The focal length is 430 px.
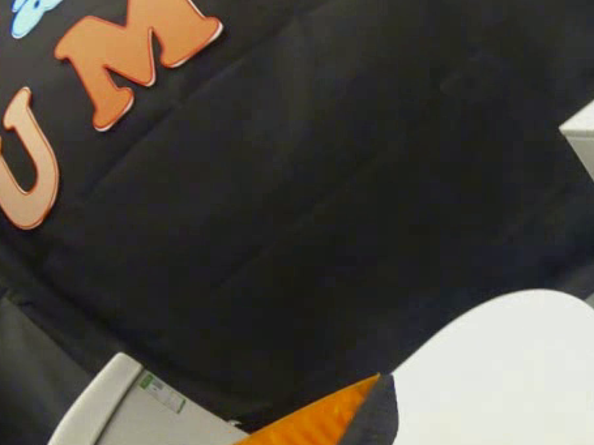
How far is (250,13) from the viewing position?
0.861m

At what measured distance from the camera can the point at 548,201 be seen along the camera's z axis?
0.909 m

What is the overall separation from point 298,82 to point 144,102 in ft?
1.214

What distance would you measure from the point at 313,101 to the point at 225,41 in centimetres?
26.6

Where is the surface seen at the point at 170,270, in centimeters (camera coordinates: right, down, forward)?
(-32.7, 13.1, 103.5)

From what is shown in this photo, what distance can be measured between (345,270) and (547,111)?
2.134 feet

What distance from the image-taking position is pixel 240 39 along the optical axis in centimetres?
87.5

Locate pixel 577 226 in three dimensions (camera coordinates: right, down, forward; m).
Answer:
(0.708, 0.016, 0.921)

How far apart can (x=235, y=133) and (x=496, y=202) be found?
2.073 ft

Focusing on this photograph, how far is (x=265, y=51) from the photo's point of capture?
34.52 inches

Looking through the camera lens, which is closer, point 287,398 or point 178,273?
point 178,273

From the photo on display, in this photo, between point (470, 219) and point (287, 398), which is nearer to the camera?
point (470, 219)

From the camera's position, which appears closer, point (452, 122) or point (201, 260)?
point (452, 122)

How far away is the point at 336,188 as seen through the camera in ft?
3.102

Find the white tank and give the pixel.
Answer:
(103, 435)

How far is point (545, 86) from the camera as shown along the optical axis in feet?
2.738

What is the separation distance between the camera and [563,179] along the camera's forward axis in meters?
0.886

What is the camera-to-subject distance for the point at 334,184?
943 millimetres
